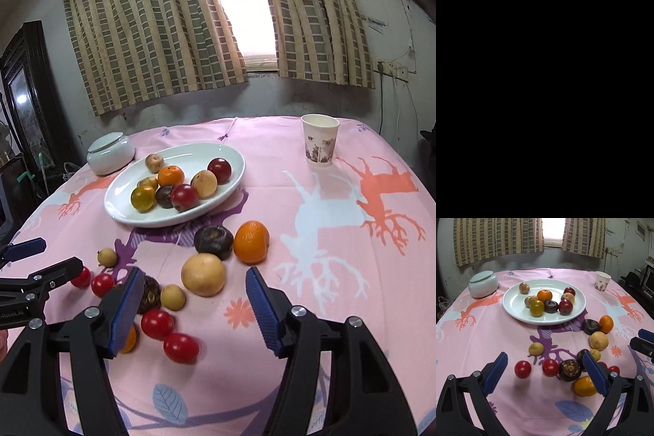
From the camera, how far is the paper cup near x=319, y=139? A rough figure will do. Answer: 301 mm
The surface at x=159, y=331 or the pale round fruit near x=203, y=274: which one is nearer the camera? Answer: The surface at x=159, y=331
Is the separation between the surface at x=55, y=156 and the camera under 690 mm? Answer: No
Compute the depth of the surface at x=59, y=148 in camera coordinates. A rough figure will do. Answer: 1094 mm
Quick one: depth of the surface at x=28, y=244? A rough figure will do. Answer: 161 mm
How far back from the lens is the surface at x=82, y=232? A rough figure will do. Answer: 315 mm
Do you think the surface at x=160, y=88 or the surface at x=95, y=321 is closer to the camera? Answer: The surface at x=95, y=321
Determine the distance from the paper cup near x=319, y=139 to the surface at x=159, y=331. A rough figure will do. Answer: 353 mm
